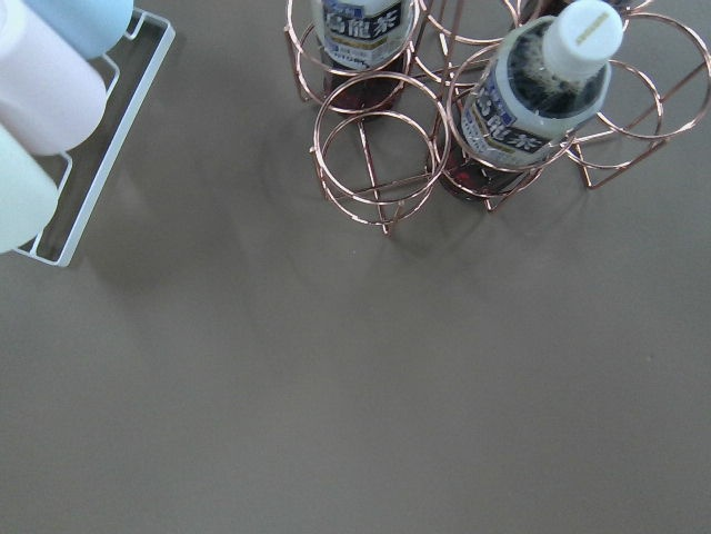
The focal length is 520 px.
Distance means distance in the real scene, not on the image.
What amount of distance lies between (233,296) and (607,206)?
1.048ft

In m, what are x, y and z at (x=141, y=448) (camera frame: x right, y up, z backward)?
(-0.171, -0.142, -0.411)

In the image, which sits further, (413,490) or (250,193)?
(250,193)

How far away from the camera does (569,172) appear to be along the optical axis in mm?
437

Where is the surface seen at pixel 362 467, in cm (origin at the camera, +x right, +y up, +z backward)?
(0.5, -15.5, -40.5)

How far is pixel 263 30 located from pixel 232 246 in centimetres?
19.7

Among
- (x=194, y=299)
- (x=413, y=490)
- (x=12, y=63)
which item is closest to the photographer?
(x=12, y=63)

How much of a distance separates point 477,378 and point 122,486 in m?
0.293

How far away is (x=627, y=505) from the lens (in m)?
0.396

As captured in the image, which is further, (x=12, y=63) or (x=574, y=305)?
(x=574, y=305)

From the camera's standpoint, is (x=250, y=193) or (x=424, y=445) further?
(x=250, y=193)

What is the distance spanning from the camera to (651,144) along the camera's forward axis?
437 mm

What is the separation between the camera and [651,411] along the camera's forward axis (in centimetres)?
40.6

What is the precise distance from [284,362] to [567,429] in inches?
9.03

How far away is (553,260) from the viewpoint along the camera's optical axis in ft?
1.397

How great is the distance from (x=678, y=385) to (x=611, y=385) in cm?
5.3

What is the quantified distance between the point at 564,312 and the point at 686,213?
0.134 metres

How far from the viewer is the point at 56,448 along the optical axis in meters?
0.412

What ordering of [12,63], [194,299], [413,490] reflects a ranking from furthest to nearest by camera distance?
1. [194,299]
2. [413,490]
3. [12,63]

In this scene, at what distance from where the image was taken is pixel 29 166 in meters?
0.330

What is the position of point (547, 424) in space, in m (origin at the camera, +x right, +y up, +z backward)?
(0.150, -0.121, -0.407)

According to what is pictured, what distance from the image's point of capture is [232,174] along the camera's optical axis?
44.3 cm

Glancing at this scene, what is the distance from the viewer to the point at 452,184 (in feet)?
1.308
